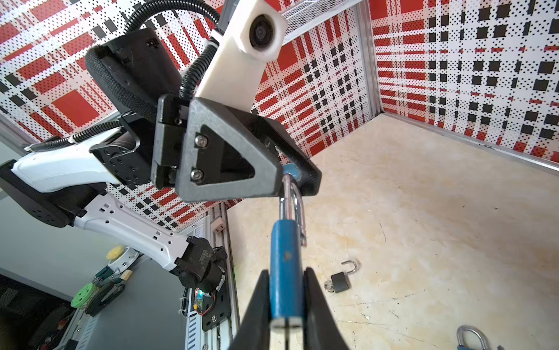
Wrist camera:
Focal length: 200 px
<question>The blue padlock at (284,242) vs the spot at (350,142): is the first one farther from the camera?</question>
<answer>No</answer>
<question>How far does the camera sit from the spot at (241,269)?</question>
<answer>Close to 53.3 cm.</answer>
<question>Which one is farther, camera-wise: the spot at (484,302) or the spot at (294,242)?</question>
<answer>The farther one is the spot at (484,302).</answer>
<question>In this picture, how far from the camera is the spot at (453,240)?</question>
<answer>Maybe 38.0 cm.</answer>
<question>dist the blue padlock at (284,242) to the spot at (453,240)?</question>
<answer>45.5 cm</answer>
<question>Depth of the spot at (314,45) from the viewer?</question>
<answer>Close to 65.6 cm.</answer>
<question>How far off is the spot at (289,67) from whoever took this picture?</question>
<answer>Estimated at 66.0 cm.</answer>
